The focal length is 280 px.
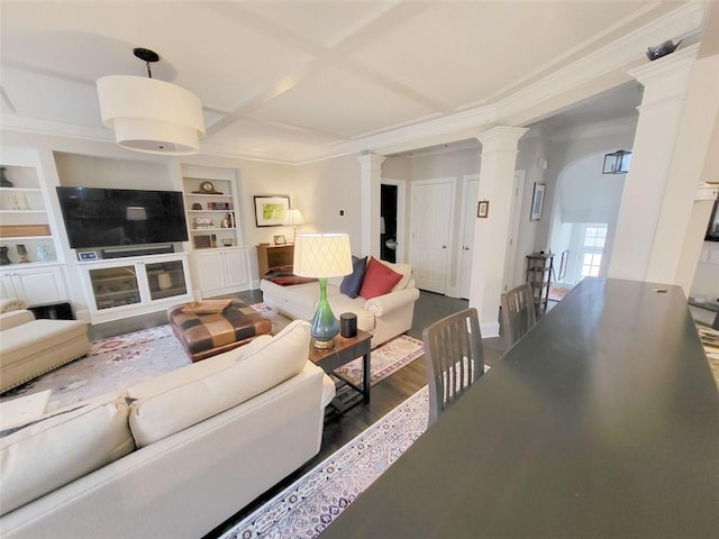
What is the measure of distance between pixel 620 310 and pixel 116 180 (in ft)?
18.8

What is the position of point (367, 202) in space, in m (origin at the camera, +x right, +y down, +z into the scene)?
(0.13, -1.02, 4.20)

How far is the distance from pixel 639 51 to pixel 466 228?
2.78 meters

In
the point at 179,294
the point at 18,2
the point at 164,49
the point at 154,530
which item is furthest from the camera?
the point at 179,294

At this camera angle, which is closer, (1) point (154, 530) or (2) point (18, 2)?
(1) point (154, 530)

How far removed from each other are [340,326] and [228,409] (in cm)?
101

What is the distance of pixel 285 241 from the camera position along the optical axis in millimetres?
5602

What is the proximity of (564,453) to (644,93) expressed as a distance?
2237 millimetres

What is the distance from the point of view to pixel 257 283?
540 centimetres

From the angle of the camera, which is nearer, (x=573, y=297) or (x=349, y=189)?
(x=573, y=297)

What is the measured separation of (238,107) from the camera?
2848mm

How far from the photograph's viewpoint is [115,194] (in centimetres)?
374

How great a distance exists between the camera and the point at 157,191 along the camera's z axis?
4.02m

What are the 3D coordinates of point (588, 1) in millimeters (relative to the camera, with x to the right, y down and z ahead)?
(1192, -1397, 1439)

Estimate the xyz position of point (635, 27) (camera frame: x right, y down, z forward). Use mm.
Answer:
(1642, -1441, 1644)

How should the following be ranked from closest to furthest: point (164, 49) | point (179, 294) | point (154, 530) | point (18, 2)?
point (154, 530) → point (18, 2) → point (164, 49) → point (179, 294)

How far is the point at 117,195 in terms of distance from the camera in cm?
376

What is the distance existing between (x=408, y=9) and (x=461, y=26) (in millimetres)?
366

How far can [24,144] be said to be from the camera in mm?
3156

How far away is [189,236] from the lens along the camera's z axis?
4465mm

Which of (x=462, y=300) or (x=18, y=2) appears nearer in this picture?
(x=18, y=2)

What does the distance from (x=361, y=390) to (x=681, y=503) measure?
1.84 metres

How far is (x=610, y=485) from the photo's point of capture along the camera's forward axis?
1.74 feet
